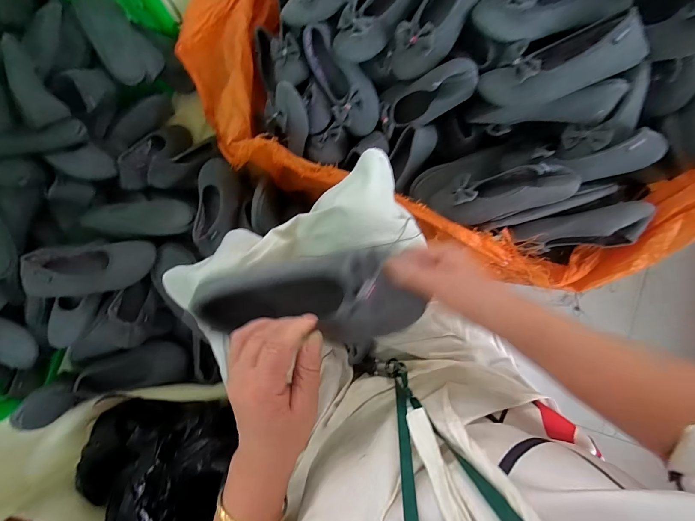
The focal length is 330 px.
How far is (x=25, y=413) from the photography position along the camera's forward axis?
60.9cm

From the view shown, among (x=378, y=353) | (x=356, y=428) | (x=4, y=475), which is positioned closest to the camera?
(x=356, y=428)

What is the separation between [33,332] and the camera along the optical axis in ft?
2.39

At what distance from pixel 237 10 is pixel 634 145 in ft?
2.79

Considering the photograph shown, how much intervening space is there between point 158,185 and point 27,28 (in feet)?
1.46

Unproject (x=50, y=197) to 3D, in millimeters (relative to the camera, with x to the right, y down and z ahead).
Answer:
(-613, -130, 672)

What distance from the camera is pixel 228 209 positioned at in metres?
0.69

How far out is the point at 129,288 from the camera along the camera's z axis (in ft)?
2.23

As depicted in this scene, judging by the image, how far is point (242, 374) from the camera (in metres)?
0.26

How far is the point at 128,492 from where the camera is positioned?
0.55 m

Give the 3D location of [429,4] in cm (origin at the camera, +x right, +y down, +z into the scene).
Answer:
(14.4, -45.2, 57.3)

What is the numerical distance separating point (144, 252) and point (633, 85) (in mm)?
960

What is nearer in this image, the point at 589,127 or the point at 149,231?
the point at 589,127

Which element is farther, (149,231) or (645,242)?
(149,231)

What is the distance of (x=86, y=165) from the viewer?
70.5 centimetres

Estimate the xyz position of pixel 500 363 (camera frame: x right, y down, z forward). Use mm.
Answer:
(208, 140, 442)

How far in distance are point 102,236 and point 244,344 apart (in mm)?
644

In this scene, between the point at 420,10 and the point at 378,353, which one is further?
the point at 420,10

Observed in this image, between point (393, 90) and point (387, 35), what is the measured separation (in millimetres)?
95

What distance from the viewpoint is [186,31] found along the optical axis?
781mm

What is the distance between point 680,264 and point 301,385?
1.33 meters

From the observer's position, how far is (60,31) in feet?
2.42

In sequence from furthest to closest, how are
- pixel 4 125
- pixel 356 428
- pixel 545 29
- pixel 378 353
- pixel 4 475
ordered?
1. pixel 4 475
2. pixel 4 125
3. pixel 545 29
4. pixel 378 353
5. pixel 356 428
